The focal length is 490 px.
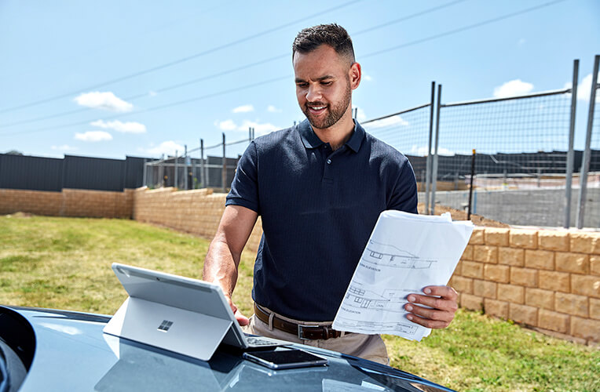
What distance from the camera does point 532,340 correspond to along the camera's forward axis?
16.7 feet

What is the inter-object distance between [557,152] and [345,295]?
505 cm

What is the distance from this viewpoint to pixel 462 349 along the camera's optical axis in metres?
4.85

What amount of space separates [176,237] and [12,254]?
17.3 ft

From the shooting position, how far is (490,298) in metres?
5.81

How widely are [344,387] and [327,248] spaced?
2.54ft

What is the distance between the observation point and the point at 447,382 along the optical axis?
4117 mm

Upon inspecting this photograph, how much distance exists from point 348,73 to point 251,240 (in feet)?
31.4

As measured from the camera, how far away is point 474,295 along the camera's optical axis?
5973mm

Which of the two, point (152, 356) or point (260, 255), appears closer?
point (152, 356)

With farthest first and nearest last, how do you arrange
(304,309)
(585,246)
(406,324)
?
(585,246) > (304,309) > (406,324)

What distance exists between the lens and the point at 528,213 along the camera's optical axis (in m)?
8.19

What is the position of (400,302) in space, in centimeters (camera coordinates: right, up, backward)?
(33, -35, -161)

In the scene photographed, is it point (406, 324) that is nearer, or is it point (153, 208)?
point (406, 324)

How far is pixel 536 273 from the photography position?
535cm

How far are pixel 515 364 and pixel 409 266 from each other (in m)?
3.61

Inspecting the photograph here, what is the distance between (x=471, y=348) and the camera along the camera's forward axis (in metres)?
4.85

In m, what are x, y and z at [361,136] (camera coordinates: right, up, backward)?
(0.28, 0.27, -2.20)

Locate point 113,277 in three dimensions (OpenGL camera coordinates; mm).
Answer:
(-3149, -1386, -8195)

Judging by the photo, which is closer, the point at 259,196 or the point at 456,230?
the point at 456,230

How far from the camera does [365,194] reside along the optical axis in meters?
2.06

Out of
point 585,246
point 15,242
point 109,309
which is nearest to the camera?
point 585,246

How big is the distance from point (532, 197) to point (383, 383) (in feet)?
27.8
